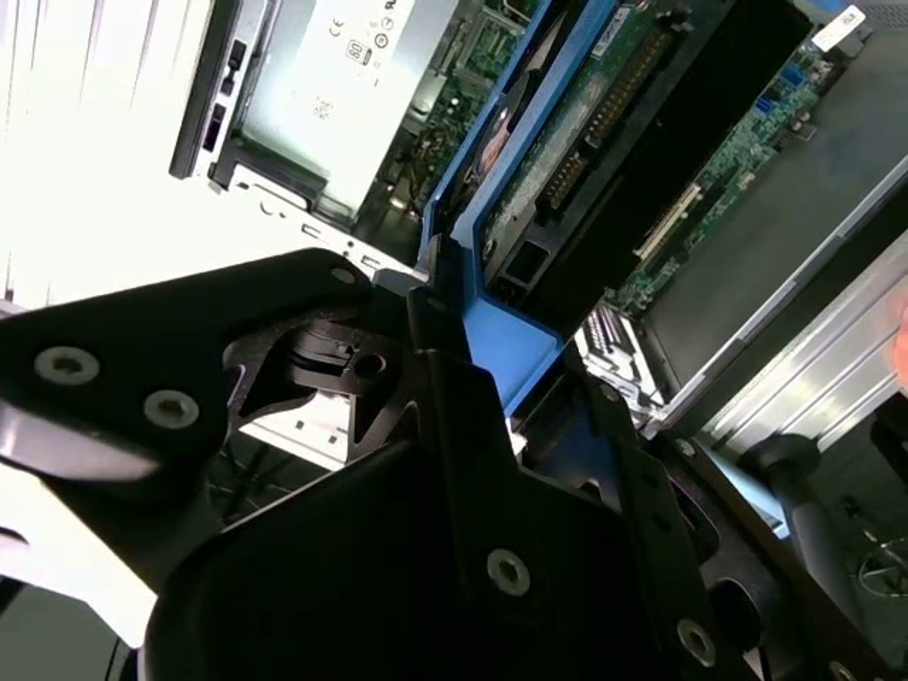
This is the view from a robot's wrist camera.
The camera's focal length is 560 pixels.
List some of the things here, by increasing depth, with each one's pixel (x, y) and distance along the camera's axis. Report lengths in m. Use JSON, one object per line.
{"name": "green circuit board", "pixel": [546, 166], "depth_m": 0.133}
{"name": "green circuit board", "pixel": [781, 118], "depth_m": 0.412}

